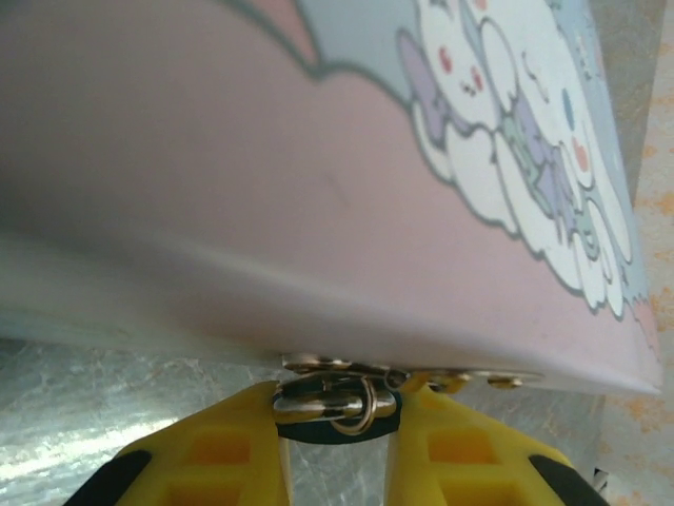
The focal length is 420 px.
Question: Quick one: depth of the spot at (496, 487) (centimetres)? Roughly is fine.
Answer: 6 cm.

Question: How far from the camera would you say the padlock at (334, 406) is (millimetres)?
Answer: 67 mm.

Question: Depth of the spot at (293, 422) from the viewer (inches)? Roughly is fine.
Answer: 3 in.

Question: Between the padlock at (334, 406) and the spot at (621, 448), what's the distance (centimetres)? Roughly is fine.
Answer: 70 cm.

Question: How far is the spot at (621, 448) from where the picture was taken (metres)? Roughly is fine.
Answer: 0.58 m.

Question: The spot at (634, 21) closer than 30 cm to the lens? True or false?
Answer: False.

